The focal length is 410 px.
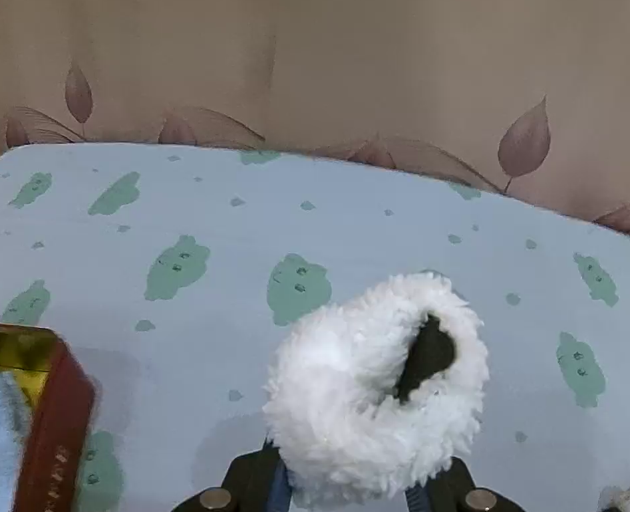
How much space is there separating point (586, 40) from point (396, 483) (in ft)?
1.23

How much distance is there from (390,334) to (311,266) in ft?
0.69

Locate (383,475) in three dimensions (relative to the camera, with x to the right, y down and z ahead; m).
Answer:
(0.013, 0.044, 0.073)

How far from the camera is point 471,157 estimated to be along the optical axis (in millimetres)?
383

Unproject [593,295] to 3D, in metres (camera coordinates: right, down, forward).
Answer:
(0.248, 0.028, 0.302)

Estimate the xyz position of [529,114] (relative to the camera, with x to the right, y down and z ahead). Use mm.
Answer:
(200, -142, 336)

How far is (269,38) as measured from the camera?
13.26 inches

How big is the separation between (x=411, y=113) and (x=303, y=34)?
124mm

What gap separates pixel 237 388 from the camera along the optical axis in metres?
0.22

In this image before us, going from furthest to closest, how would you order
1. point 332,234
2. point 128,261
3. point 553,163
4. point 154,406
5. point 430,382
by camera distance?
1. point 553,163
2. point 332,234
3. point 128,261
4. point 154,406
5. point 430,382

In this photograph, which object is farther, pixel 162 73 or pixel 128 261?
pixel 162 73

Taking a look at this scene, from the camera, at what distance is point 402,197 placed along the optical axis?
374 millimetres

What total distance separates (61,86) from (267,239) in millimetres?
356

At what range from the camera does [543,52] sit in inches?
11.22

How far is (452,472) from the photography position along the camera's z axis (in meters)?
0.08

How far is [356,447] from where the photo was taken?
0.248 feet

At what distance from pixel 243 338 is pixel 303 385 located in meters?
0.17

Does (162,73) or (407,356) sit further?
(162,73)

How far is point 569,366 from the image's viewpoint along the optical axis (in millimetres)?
244

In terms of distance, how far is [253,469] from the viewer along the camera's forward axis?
82 millimetres

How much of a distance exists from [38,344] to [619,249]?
516 millimetres

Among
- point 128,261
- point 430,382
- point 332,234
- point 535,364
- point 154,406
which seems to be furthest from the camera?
point 332,234

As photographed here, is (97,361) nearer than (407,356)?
No
